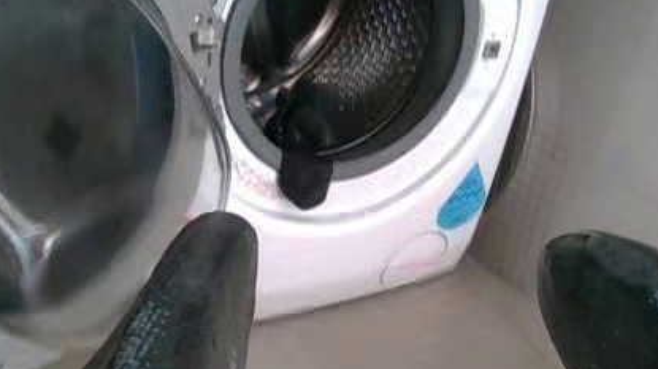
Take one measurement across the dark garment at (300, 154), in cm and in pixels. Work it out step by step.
True size ≈ 17.1 cm
Edges: (298, 206), (303, 83)
Size in pixels = √((303 - 298)² + (206 - 83)²) = 123 px
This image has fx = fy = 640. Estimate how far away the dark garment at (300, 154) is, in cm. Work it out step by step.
Distance from the camera = focal length × true size / size in pixels = 640 × 17.1 / 123 = 89.0 cm
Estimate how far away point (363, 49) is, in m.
0.863
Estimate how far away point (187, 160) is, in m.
0.566
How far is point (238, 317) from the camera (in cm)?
8.1
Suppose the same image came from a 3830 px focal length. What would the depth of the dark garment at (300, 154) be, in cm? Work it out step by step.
Distance from the camera = focal length × true size / size in pixels = 3830 × 17.1 / 123 = 532.5 cm
